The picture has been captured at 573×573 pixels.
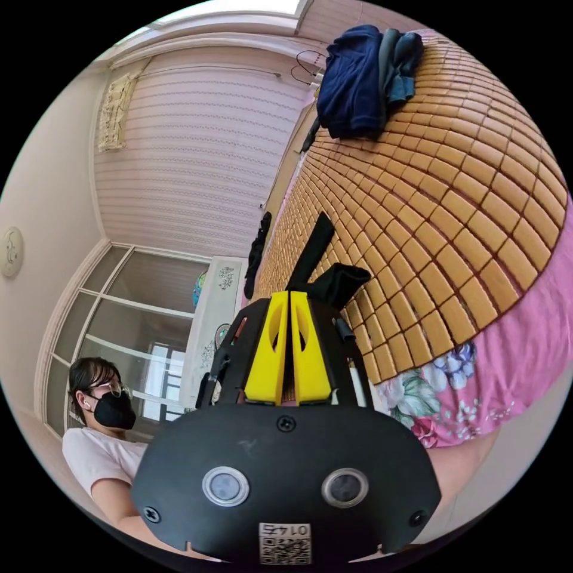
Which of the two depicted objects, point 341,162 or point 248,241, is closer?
point 341,162

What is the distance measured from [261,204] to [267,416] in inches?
80.38

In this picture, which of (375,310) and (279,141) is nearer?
(375,310)

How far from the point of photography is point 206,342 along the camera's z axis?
150.5cm

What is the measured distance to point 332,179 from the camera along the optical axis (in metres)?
0.36

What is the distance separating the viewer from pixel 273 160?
1.38 metres

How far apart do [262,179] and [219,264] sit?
121.6 cm

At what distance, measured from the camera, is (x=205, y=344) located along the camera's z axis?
4.876ft

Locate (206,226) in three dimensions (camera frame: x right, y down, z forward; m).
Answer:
(-1.028, -0.826, 1.887)

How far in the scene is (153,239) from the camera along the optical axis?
185.2 centimetres

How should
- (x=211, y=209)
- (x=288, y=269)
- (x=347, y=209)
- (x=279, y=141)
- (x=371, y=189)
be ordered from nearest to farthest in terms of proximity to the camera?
(x=371, y=189)
(x=347, y=209)
(x=288, y=269)
(x=279, y=141)
(x=211, y=209)

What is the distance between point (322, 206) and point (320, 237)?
0.11 meters

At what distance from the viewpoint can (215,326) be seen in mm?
1630

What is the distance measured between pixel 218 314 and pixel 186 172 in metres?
1.61

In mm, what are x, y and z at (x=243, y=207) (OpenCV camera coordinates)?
(-514, -983, 1772)

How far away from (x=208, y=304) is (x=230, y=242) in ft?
2.91

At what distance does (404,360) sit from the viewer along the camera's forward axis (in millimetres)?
143

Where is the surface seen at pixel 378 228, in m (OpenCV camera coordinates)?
(0.127, -0.088, 0.205)

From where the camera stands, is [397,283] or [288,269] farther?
[288,269]

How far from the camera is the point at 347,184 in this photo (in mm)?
293

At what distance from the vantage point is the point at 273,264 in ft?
2.68

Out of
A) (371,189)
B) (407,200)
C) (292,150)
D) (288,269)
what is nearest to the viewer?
(407,200)

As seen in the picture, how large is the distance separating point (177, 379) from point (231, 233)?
1.80m
